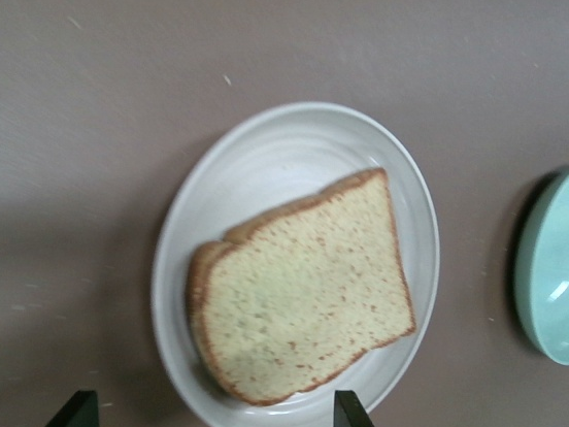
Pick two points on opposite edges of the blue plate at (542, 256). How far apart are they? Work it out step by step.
True size: about 14.9 cm
Opposite edges: (541, 194), (541, 351)
Apparent size = 351 - 194 = 157 px
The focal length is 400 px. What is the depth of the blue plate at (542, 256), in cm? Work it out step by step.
Distance from the camera = focal length * true size / apparent size = 400 * 14.9 / 157 = 38.0 cm
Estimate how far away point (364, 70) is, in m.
0.265
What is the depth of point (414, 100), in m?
0.290
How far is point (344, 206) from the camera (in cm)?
25.2
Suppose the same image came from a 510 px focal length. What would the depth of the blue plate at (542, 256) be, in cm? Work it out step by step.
Distance from the camera = focal length * true size / apparent size = 510 * 14.9 / 157 = 48.4 cm
